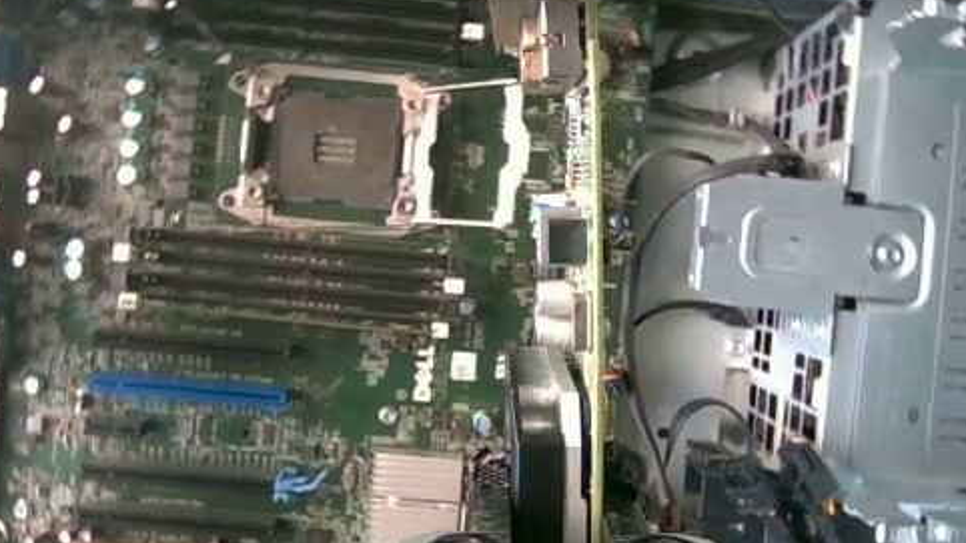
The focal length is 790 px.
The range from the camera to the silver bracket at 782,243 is 29.3 centimetres.
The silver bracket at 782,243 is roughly 4.9 centimetres across.
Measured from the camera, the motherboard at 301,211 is 36.6 centimetres away.
